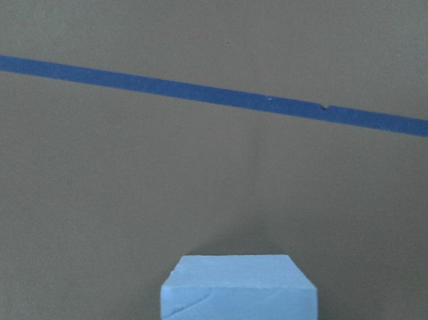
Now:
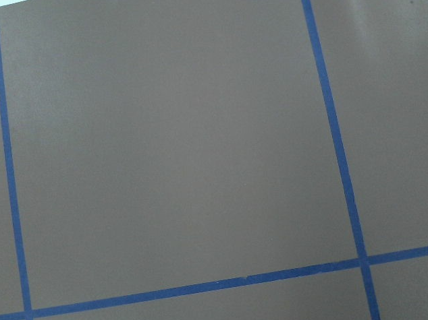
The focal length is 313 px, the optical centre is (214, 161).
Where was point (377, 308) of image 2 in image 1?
out of view
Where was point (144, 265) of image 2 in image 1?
[143, 32]
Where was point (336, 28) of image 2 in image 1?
out of view
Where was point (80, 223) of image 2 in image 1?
out of view
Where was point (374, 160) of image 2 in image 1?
out of view
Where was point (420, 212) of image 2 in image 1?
out of view
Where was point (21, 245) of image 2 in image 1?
out of view
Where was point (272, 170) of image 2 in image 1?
out of view
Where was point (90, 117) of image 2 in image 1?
out of view
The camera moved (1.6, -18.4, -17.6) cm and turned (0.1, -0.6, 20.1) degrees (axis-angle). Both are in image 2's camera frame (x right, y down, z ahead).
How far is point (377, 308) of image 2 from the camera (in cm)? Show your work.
Same point in image 1: out of view, so can't triangulate
Estimated depth ≈ 34.4 cm
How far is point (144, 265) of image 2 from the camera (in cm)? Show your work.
Same point in image 1: (143, 32)
Lens distortion: small
Without the rotation = (143, 32) rotated by (-0.1, 0.6, -20.1) degrees = (107, 65)
Shift in y = 65 - 265 = -200 px
Pixels from centre = 65 - 161 = -96 px
Depth = (focal length × move down - pixels from centre × move ahead) / shift = (313 × (-18.4) - (-96) × (-17.6)) / (-200) = (-5759.2 - 1689.6) / (-200) = -7448.8 / (-200) = 37.2 cm
